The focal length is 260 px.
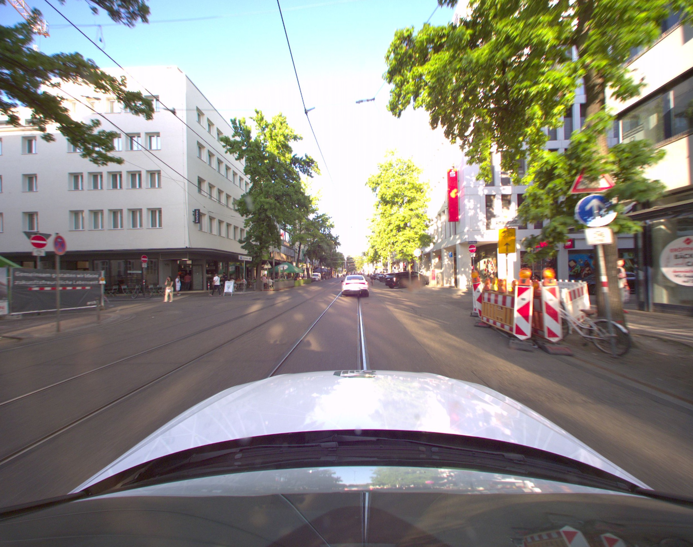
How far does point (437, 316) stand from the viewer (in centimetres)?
924

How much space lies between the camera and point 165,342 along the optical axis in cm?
621

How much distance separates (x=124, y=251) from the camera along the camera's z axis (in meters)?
20.1

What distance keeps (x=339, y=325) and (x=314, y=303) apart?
6.40 metres

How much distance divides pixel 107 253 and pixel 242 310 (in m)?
16.6

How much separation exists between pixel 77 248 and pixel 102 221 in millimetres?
2933

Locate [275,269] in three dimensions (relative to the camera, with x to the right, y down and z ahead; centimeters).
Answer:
(-1047, -31, 3597)

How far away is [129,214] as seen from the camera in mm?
21651

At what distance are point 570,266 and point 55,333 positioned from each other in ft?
95.9

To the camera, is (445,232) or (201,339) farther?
(445,232)

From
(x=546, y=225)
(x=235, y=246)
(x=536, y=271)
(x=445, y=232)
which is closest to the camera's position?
(x=546, y=225)

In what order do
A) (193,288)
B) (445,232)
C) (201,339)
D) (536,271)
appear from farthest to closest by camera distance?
1. (445,232)
2. (193,288)
3. (536,271)
4. (201,339)

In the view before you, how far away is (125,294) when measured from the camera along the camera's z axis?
2141 centimetres

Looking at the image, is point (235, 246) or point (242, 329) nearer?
point (242, 329)

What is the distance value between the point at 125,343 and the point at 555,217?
9614mm

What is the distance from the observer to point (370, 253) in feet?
222

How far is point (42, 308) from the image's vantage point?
429 inches

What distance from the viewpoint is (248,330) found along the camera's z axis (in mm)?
7459

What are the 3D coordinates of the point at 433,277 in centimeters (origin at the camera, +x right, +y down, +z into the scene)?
(865, 62, 2728)

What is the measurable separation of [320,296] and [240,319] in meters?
8.99

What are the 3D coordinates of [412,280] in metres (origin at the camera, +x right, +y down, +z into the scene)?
(6.52, 0.85, 27.74)

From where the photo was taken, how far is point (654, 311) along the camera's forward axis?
822 cm

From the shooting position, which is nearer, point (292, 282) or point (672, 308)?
point (672, 308)
